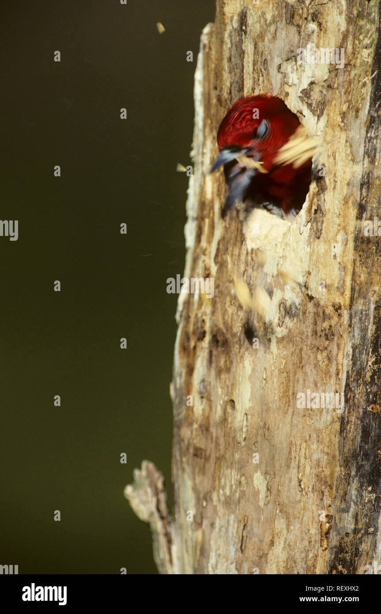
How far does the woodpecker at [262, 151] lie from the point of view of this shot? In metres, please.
0.227 m.
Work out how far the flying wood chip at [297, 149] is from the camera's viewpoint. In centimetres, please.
22.3 cm.
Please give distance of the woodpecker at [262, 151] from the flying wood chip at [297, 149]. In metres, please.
0.015 m.
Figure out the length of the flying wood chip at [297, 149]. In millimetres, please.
19 mm.
